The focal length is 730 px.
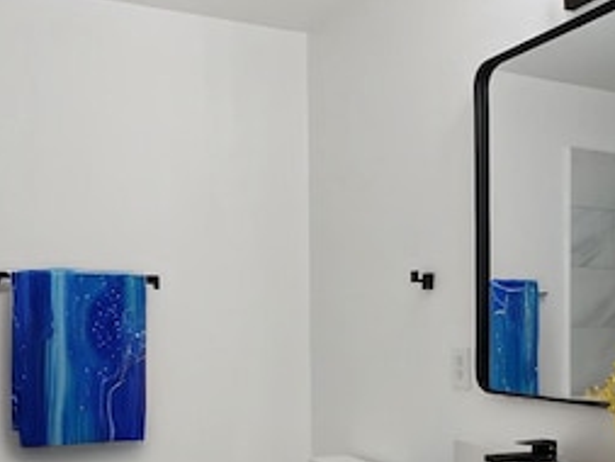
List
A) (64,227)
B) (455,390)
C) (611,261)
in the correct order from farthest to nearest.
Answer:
(64,227), (455,390), (611,261)

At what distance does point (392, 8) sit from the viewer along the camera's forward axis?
8.83 ft

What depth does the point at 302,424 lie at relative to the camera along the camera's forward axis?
3.02m

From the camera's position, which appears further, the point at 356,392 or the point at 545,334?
the point at 356,392

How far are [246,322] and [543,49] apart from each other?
1540 mm

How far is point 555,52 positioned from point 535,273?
556 millimetres

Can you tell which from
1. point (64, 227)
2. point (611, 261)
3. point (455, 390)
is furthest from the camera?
point (64, 227)

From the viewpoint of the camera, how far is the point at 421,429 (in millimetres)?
2320

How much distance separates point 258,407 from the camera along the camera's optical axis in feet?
9.71

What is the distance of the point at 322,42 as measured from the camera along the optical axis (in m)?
3.16

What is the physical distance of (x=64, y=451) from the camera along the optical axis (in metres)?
2.58

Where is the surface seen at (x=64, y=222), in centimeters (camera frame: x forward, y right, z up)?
(269, -92, 2)

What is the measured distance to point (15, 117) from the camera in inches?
105

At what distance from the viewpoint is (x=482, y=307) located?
210 cm

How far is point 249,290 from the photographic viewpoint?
9.89 ft

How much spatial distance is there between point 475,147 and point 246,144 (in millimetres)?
1166

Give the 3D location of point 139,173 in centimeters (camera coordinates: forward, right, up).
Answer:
(286, -66, 21)

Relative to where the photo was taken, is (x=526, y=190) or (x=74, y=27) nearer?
(x=526, y=190)

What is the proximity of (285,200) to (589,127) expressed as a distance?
1475 millimetres

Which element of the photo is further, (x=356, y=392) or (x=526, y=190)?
(x=356, y=392)

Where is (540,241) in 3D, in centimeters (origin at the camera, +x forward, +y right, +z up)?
(198, 60, -4)

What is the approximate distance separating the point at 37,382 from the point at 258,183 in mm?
1220

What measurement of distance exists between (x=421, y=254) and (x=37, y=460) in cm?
157
